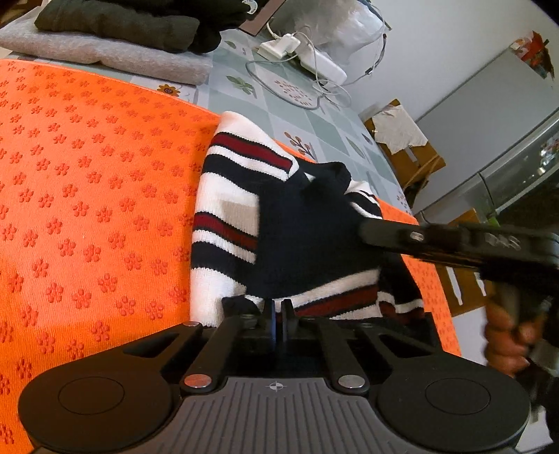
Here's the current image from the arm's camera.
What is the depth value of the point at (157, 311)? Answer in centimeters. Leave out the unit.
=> 14.1
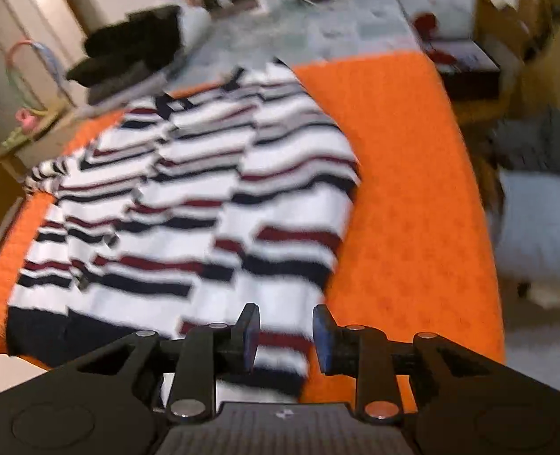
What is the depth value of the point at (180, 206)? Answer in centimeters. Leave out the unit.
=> 37.1
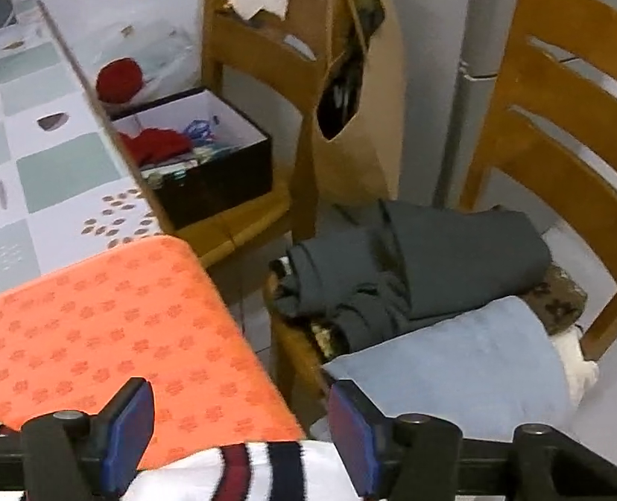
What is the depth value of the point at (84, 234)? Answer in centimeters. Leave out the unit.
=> 45.1
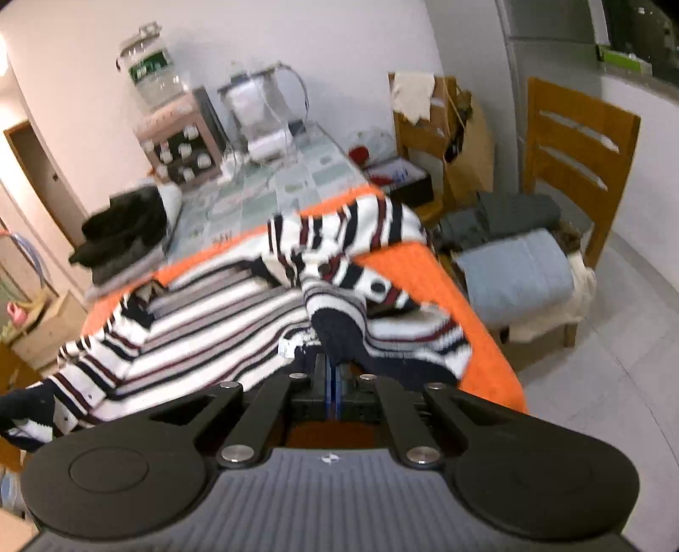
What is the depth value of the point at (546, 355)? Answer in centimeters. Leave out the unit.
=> 99.4
